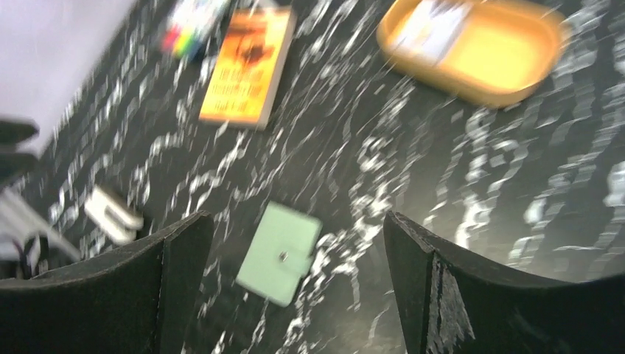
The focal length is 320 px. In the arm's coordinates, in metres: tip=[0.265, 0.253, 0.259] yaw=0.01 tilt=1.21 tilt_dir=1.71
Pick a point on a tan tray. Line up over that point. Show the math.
Tan tray: pixel (502, 57)
Where the gripper would land: (373, 257)
Error right in the image ≈ 0.170 m
Error up in the image ≈ 0.222 m
Image right, in the arm's axes = (cos(yaw), sin(yaw)) = (cos(0.01), sin(0.01)) = (1.000, 0.010)
Image up, in the arm's axes = (-sin(yaw), cos(yaw)) = (-0.010, 1.000)
Move = error right × image right + error up × image up = 0.170 × (1.000, 0.010) + 0.222 × (-0.010, 1.000) = (0.168, 0.224) m
New position = tip + move = (0.265, 0.253) + (0.168, 0.224) = (0.433, 0.477) m
Length of the move = √(0.168² + 0.224²) = 0.280 m
Lined up to begin with (within 0.02 m)? 0.280 ≥ 0.02, so no
